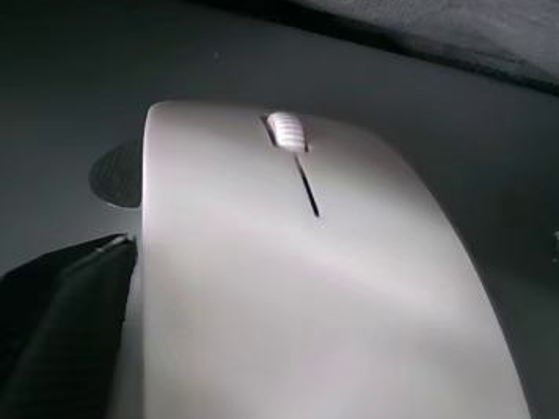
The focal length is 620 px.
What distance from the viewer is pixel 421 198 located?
11.5 centimetres

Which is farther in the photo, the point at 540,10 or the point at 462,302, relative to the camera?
the point at 540,10

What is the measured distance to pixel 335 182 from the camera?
0.11m

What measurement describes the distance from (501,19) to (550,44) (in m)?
0.01

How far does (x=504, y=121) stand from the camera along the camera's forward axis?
0.18m

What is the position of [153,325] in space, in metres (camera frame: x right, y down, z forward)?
(-0.017, 0.016, 0.086)

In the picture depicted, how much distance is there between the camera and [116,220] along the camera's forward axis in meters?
0.13

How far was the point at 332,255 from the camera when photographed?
98 mm

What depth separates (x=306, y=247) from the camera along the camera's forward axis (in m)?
0.10

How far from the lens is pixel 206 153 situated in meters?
0.12

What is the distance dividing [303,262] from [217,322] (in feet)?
0.06

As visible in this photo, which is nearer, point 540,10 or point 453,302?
point 453,302

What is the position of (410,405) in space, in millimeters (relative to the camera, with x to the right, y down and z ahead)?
(18, 26, 83)

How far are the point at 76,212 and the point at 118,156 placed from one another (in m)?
0.02

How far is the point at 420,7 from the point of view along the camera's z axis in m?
0.17

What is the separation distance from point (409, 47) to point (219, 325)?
13.7cm

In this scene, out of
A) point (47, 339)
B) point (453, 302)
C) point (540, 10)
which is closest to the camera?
point (47, 339)

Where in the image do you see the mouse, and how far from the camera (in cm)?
(316,342), 8.8 cm
